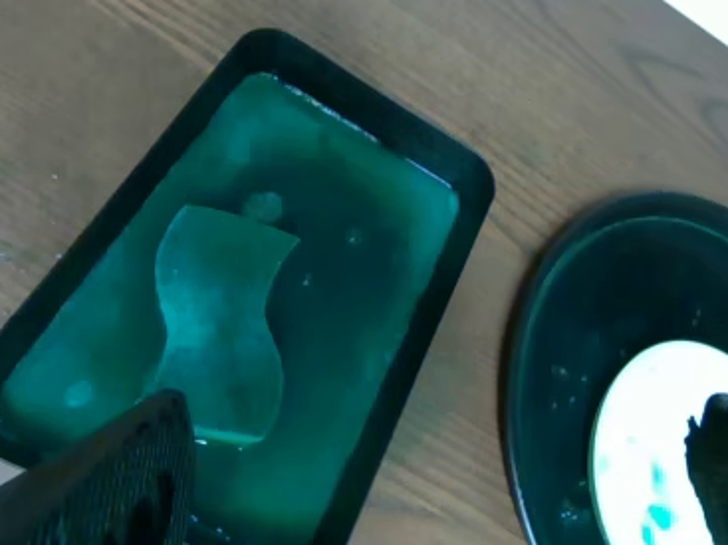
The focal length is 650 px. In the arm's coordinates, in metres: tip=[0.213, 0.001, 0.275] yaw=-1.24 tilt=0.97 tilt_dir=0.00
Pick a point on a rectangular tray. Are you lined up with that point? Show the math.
Rectangular tray: pixel (270, 52)
Where the gripper would land if lowered straight down: (204, 476)
Error right in the image: about -0.001 m
Error up in the image: about 0.252 m
Image right, in the arm's axes = (cos(yaw), sin(yaw)) = (cos(-1.24), sin(-1.24)) = (0.325, -0.946)
Image up, in the arm's axes = (-sin(yaw), cos(yaw)) = (0.946, 0.325)
Move = error right * image right + error up * image up = -0.001 * (0.325, -0.946) + 0.252 * (0.946, 0.325) = (0.238, 0.083) m
Goal = tip + move = (0.213, 0.001) + (0.238, 0.083) = (0.451, 0.084) m
Distance to move = sqrt(0.238^2 + 0.083^2) = 0.252 m
Lined up (within 0.02 m)? 0.252 >= 0.02, so no
